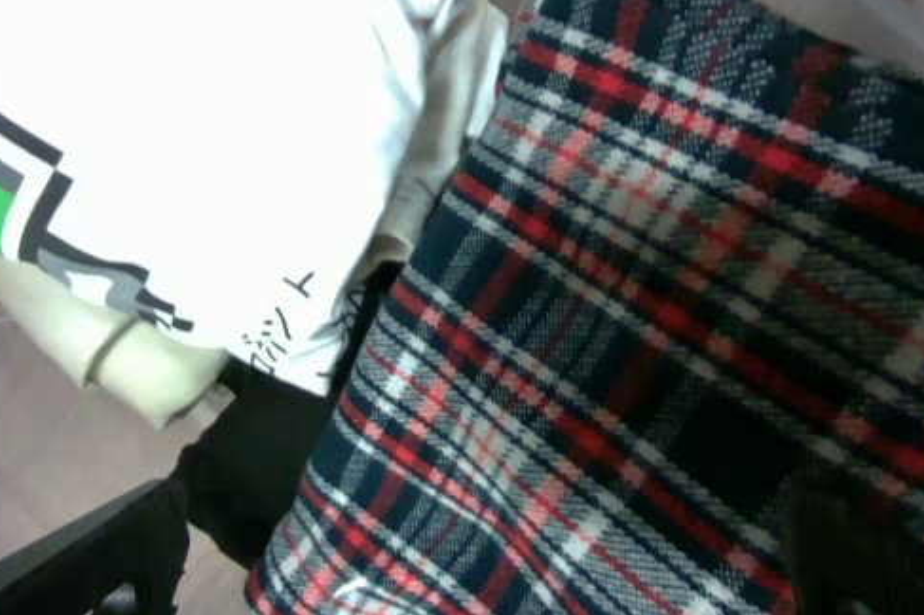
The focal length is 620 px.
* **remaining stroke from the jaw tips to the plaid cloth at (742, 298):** 0.04 m
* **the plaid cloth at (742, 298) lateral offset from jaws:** right: 0.05 m
